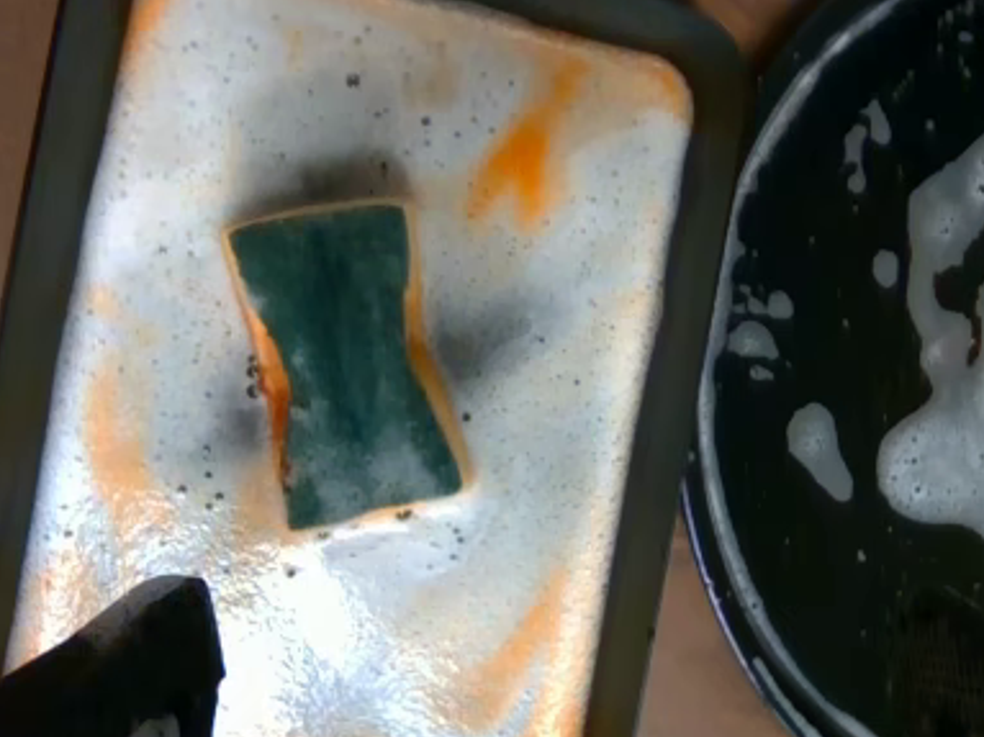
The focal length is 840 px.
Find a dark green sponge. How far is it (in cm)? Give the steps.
Location: (345, 368)
Opposite edges: (315, 207), (380, 508)
Apparent size = sqrt((380 - 315)^2 + (508 - 207)^2) = 308 px
True size: about 8.7 cm
Depth = focal length * true size / apparent size = 840 * 8.7 / 308 = 23.7 cm
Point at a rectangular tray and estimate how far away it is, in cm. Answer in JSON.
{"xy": [14, 355], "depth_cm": 23.7}
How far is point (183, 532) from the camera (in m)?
0.25
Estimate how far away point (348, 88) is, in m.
0.26
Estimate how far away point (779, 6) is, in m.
0.30
